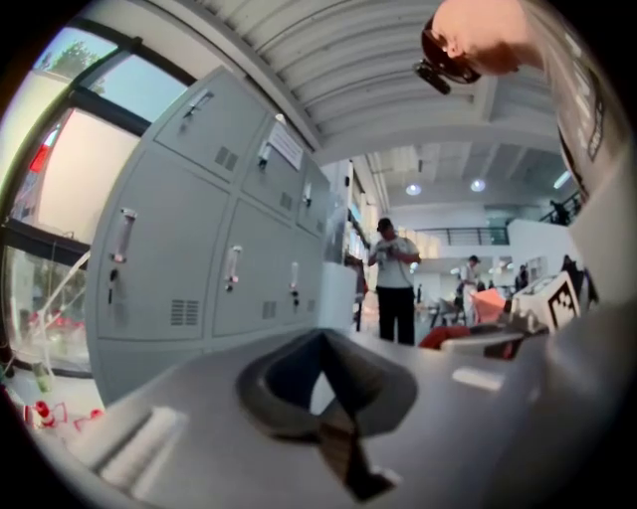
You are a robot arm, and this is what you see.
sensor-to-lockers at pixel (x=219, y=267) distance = 37 cm
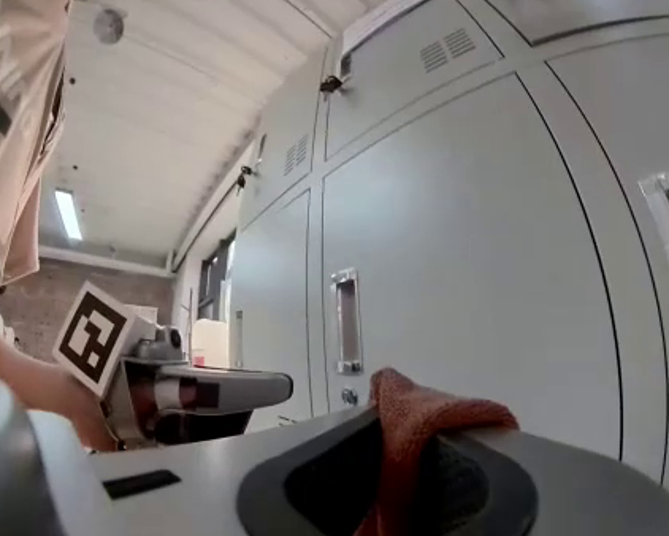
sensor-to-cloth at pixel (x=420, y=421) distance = 7 cm
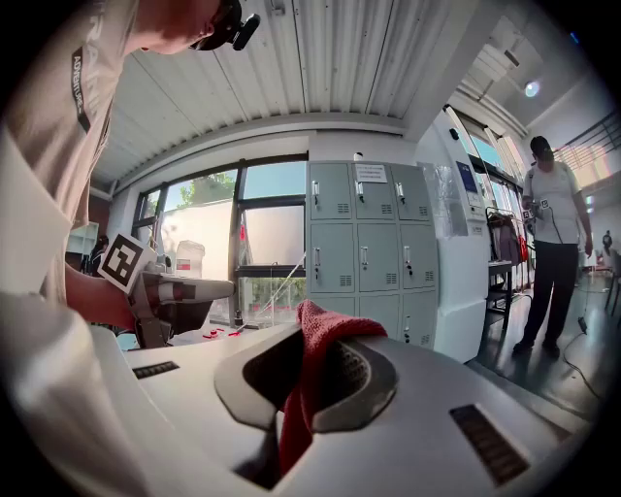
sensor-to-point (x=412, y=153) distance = 142 cm
